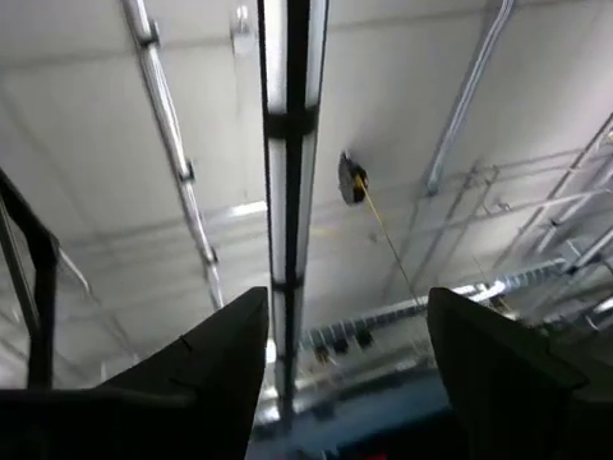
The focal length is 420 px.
Estimate the camera's range to pixel (226, 211). [m] No need to be exact. 3.0 m
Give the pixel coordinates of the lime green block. Not found
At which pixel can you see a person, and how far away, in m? Not visible
Where in the image can you see the ceiling? (359, 271)
